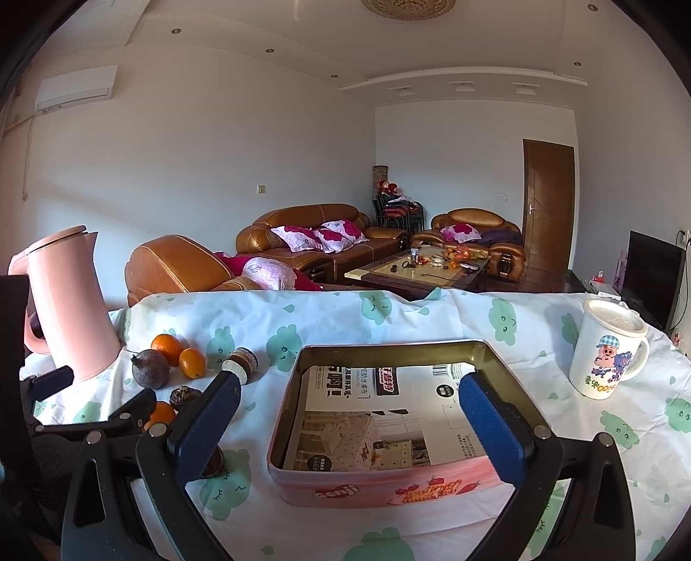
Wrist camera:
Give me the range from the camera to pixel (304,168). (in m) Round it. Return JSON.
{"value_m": 3.12}
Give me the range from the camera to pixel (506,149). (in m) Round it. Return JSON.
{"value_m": 3.18}
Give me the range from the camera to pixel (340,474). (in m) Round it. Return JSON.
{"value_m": 0.13}
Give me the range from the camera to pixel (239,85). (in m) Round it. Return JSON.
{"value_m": 2.03}
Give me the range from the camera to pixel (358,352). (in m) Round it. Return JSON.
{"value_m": 0.28}
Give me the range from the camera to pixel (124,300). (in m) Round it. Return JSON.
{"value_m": 1.67}
